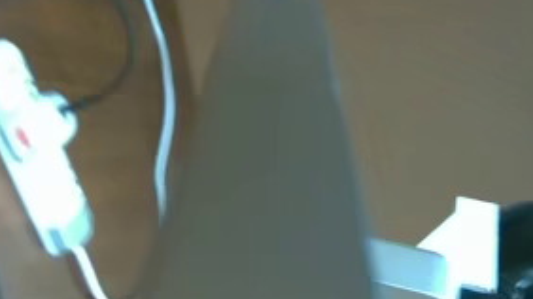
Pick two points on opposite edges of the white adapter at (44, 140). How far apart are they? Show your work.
True span ≈ 7.5 cm
Edge pixels: (2, 161), (78, 124)
Span in the image = √((78 − 2)² + (161 − 124)²) = 85 px
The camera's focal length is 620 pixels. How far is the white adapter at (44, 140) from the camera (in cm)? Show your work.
Distance from the camera = focal length × true span ÷ span in the image = 620 × 7.5 ÷ 85 = 54.7 cm
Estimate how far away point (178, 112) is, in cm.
93.0
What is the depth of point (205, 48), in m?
1.02
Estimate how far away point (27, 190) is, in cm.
56.5
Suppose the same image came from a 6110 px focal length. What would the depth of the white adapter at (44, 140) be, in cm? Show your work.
Distance from the camera = focal length × true span ÷ span in the image = 6110 × 7.5 ÷ 85 = 539.1 cm
